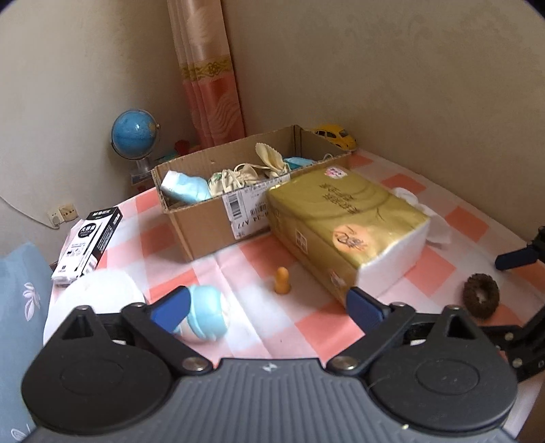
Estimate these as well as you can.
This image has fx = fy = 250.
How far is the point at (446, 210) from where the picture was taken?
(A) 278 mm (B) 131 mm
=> (A)
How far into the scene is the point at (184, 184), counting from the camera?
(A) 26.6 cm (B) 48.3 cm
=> (A)
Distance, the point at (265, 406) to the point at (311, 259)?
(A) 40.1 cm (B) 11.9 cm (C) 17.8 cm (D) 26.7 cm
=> (C)
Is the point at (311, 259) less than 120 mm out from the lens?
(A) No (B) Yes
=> (A)
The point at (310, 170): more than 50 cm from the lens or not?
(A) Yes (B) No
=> (B)
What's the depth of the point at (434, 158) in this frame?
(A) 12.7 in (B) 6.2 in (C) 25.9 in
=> (A)
